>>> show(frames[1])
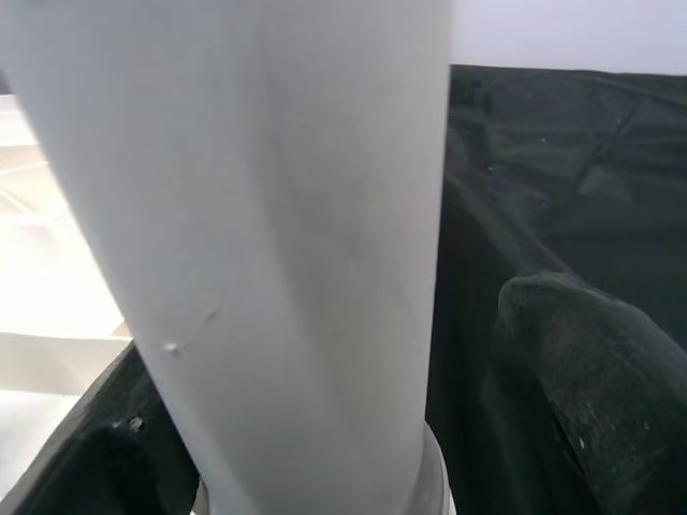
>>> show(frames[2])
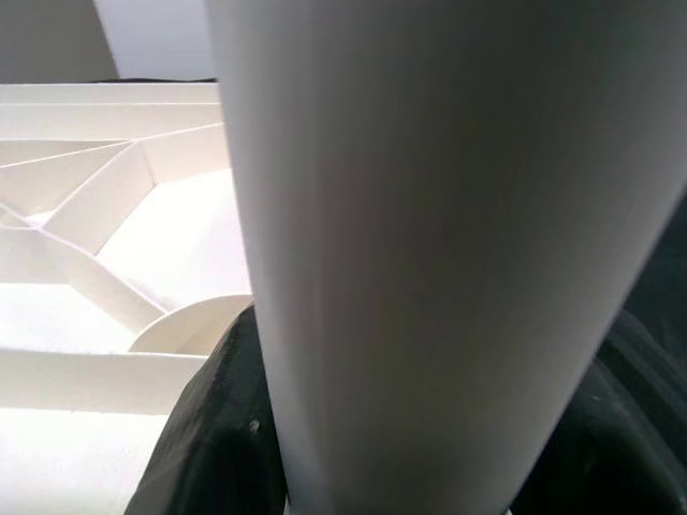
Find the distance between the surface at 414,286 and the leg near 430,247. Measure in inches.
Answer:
roughly 0.2 inches
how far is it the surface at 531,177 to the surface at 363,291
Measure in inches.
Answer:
roughly 0.9 inches
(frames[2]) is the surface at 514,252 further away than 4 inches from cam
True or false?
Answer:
false
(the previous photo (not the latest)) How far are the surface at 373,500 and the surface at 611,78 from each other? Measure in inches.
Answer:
roughly 18.1 inches
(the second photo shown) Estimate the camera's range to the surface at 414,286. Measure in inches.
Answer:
roughly 2.0 inches
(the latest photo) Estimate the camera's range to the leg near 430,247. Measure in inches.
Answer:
roughly 1.9 inches
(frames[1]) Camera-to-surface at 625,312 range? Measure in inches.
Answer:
roughly 2.5 inches
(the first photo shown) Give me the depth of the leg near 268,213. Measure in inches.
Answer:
roughly 1.8 inches
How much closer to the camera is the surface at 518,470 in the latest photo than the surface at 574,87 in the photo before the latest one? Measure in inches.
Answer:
13.1 inches
